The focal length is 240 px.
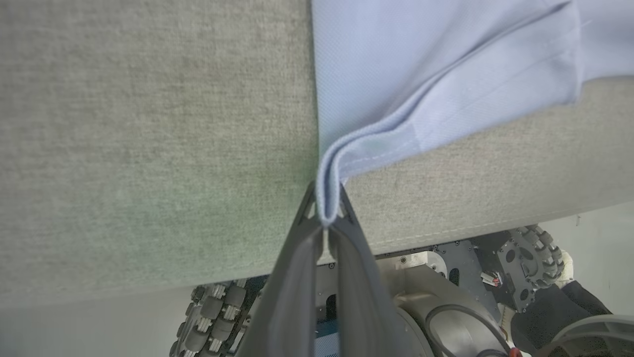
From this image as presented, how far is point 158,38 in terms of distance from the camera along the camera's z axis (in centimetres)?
7.6

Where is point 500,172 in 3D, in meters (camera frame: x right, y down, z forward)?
(0.106, 0.002, 0.136)

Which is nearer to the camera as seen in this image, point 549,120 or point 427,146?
point 427,146

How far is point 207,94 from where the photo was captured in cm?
8.4

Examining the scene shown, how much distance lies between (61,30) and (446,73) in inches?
5.39

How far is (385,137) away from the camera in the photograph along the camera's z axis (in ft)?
0.329

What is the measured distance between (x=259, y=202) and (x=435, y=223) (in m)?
0.101

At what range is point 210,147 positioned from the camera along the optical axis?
3.54 inches

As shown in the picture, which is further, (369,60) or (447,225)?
(447,225)

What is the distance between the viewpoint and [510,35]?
0.103 m

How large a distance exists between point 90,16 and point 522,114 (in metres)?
0.185

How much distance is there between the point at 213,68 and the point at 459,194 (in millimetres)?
137

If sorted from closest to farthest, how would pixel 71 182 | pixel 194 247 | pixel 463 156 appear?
1. pixel 71 182
2. pixel 194 247
3. pixel 463 156

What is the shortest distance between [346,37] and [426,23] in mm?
36

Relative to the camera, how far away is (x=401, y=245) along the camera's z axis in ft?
0.453

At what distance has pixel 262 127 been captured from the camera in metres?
0.093

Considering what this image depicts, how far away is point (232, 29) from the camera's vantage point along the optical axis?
0.081 meters

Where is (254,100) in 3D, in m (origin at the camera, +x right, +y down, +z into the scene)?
(-0.023, -0.026, 0.089)

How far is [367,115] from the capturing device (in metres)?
0.101

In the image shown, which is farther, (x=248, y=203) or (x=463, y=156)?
(x=463, y=156)

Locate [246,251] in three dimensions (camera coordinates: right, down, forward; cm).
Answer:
(-3.2, 3.8, 11.1)

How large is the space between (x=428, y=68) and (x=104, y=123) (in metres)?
0.124

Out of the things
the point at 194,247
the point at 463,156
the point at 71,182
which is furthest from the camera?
the point at 463,156
